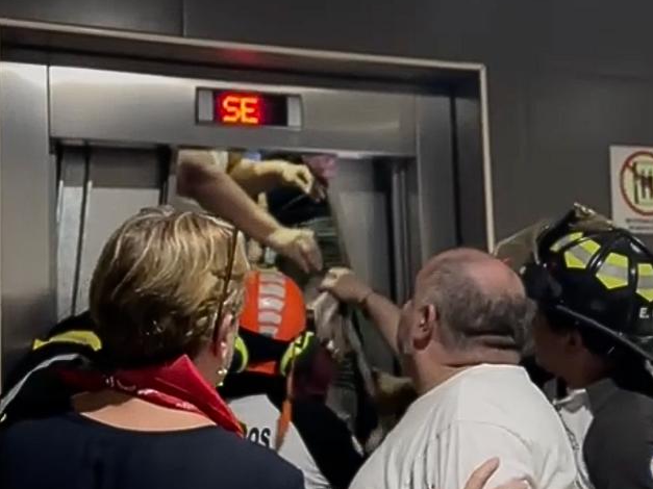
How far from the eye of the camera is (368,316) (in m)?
2.17

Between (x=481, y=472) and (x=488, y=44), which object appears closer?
(x=481, y=472)

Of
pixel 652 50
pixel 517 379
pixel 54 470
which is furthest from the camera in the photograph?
pixel 652 50

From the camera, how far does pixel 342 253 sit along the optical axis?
218cm

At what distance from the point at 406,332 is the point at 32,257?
726 millimetres

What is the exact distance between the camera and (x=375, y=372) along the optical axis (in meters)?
2.18

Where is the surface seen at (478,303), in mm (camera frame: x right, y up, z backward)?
(195, -76, -1420)

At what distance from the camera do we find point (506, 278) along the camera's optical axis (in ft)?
4.74

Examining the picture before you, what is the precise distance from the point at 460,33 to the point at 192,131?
0.58m

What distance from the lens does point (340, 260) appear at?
7.15 ft

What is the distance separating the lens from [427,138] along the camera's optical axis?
2259mm

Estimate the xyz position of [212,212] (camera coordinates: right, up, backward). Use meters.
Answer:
(-0.21, 0.06, -2.06)

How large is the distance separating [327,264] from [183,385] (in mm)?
1075

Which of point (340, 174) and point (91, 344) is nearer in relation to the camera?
point (91, 344)

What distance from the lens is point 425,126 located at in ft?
7.40

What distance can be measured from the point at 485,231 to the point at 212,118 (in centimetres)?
58

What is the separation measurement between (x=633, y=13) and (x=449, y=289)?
4.09 feet

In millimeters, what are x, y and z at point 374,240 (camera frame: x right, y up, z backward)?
(97, 7, -2241)

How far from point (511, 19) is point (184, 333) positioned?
1.38 meters

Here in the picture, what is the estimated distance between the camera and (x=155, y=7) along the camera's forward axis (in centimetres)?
190

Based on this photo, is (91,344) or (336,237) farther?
(336,237)

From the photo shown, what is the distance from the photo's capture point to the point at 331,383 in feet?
6.99

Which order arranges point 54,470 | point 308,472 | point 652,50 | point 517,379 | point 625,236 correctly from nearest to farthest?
point 54,470 → point 517,379 → point 625,236 → point 308,472 → point 652,50
